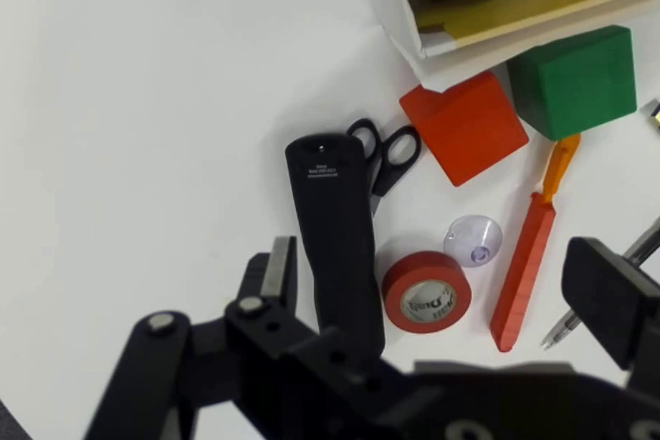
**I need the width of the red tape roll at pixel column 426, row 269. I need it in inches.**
approximately 2.6in

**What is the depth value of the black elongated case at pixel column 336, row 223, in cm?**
approximately 32.0cm

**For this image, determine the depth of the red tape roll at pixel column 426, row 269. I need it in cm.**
approximately 35.6cm

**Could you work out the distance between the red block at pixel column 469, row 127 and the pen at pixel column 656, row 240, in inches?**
approximately 8.3in

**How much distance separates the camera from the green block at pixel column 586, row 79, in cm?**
approximately 26.4cm

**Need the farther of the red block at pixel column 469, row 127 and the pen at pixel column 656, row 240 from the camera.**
the pen

